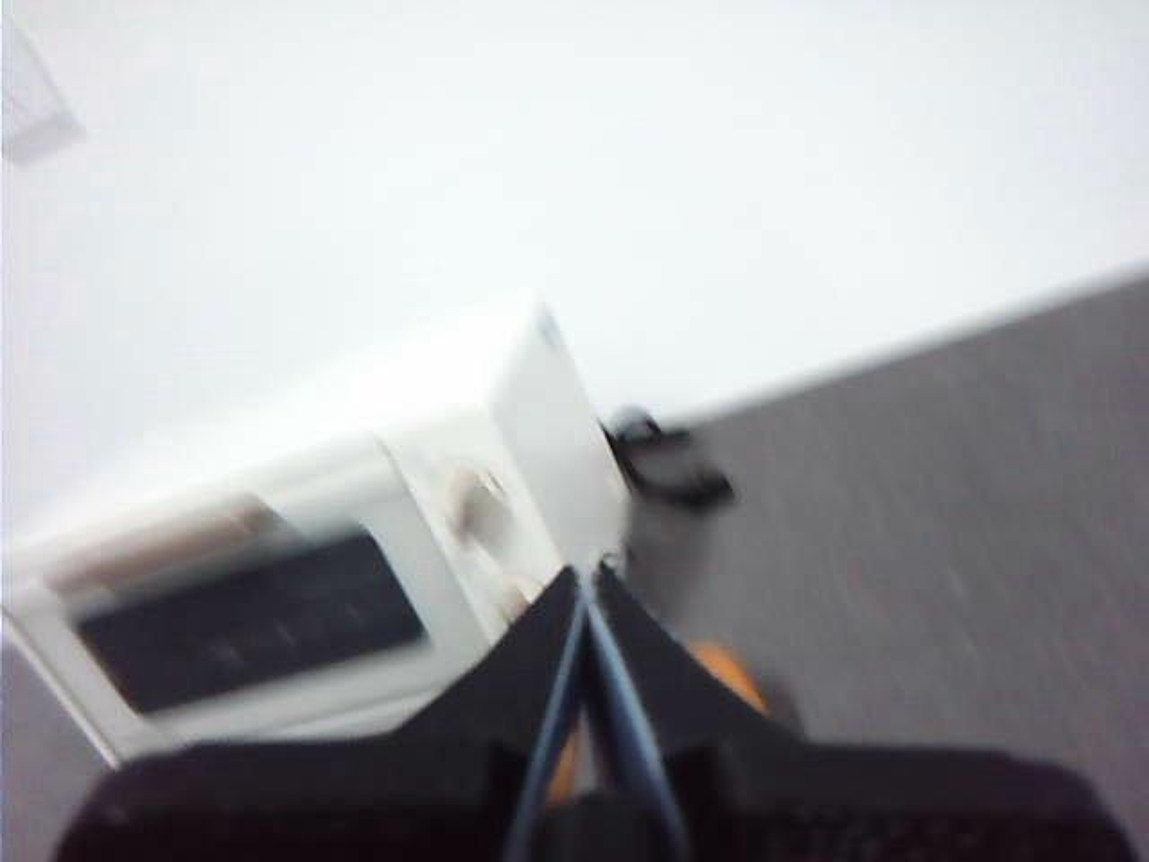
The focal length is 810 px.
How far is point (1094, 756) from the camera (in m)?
0.35
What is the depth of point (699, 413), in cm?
81.8
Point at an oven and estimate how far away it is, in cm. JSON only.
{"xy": [325, 575], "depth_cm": 48.0}
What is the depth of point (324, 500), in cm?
45.5
